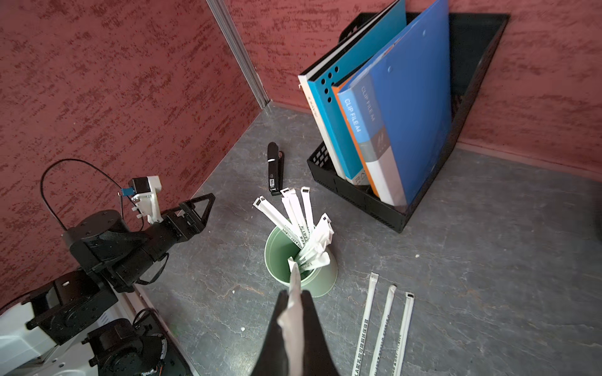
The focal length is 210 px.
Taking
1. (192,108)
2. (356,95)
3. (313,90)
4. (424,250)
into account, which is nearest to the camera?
(356,95)

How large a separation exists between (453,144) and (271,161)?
45.7 centimetres

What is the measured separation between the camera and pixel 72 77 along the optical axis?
46.0 cm

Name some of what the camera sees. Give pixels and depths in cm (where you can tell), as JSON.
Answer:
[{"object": "pale green cup", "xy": [320, 282], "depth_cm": 39.5}, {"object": "black stapler", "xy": [275, 169], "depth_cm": 60.8}, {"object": "black mesh file rack", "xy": [358, 201]}]

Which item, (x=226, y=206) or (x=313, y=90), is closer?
(x=313, y=90)

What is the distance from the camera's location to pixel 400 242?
45.4 cm

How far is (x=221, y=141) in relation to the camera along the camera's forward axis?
81.2 cm

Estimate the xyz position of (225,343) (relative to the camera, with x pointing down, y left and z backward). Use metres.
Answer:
(0.322, 0.155, -0.458)

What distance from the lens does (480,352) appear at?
340 mm

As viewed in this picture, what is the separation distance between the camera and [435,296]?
0.391 metres

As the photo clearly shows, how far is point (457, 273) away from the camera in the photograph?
398 mm

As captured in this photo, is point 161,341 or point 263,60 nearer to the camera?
point 161,341

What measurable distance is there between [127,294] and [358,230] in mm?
663

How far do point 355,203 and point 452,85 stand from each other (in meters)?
0.299

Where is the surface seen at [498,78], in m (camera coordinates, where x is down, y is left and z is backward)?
(-0.184, -0.377, -0.394)

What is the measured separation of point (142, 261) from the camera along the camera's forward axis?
0.370 metres

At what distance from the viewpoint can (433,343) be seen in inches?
14.21

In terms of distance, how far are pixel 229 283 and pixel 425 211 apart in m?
0.489
